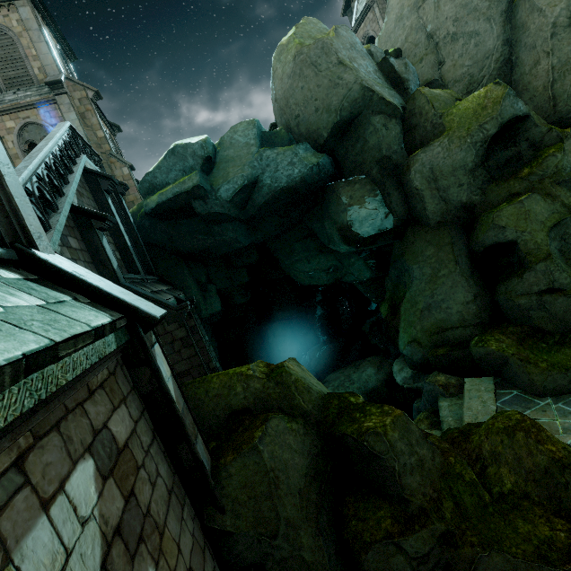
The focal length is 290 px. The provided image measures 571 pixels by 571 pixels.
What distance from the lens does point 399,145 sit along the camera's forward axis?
37.7ft

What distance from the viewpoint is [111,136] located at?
2036cm

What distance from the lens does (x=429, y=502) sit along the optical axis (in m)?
4.33

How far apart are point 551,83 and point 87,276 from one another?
51.1 feet

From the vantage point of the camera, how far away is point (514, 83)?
1176 centimetres

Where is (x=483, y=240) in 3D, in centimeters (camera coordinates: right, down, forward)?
(680, -156, 991)

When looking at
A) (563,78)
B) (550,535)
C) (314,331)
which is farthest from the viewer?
(314,331)

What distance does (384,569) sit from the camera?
4.12m

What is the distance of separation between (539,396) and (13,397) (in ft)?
35.7

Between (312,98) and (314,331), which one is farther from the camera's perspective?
(314,331)

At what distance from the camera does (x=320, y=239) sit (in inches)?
624

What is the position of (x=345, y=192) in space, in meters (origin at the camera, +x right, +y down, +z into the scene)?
(2.56, -3.99, 12.34)

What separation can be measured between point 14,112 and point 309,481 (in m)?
23.3

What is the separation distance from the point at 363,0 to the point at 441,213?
2618cm

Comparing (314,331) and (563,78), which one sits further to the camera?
(314,331)

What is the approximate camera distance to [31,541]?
1573 mm

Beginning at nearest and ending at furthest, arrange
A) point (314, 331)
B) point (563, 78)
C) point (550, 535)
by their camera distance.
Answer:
point (550, 535)
point (563, 78)
point (314, 331)

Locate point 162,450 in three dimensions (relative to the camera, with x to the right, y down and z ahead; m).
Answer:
(-1.62, 2.18, 3.80)

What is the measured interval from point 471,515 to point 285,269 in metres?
15.5

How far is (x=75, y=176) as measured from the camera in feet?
30.1

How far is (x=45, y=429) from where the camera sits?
1.99 meters

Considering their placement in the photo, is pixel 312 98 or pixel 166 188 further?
pixel 166 188

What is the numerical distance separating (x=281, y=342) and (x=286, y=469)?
2153cm
